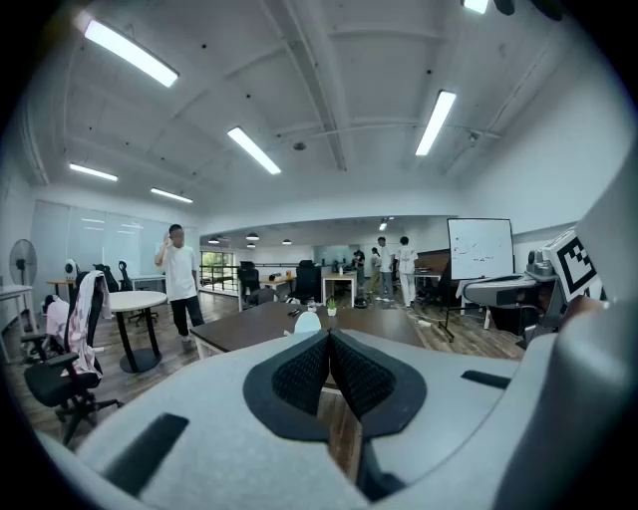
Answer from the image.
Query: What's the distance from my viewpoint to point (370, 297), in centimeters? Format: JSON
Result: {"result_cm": 425.3}
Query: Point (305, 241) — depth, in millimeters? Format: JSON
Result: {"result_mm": 5437}
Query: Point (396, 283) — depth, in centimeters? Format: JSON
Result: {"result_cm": 570.2}
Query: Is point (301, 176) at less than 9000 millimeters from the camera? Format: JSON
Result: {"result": true}
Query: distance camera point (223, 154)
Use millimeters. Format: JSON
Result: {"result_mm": 2769}
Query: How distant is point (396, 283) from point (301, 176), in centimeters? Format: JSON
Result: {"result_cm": 516.5}
